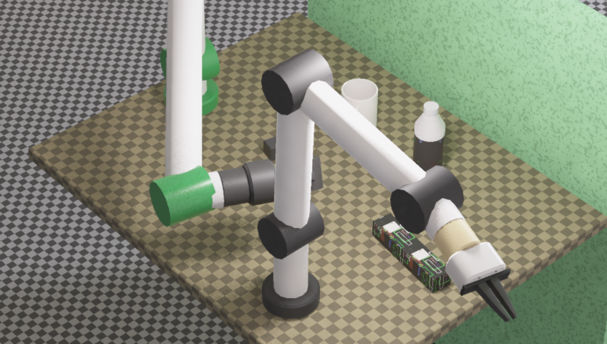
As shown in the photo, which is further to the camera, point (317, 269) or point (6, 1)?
point (6, 1)

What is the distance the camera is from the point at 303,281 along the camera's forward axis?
3396 millimetres

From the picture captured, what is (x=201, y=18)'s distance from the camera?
11.849 feet

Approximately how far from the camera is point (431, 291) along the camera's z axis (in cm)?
347.3

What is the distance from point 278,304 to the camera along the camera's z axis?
11.157 ft

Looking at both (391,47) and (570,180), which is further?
(391,47)

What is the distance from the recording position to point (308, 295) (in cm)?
341.7

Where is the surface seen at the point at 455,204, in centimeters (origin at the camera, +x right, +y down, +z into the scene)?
(25.4, 5.4, 303.6)

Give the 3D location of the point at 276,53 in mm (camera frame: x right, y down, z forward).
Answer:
(-60, -264, 4054)

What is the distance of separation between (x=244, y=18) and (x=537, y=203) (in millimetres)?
1958

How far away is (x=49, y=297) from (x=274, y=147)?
104.0 centimetres

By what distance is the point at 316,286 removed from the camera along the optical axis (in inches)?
135.30

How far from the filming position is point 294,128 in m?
3.135

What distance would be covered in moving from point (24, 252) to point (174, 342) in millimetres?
511

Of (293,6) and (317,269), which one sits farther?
(293,6)

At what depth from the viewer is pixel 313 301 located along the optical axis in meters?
3.414

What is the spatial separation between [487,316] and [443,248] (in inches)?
49.08
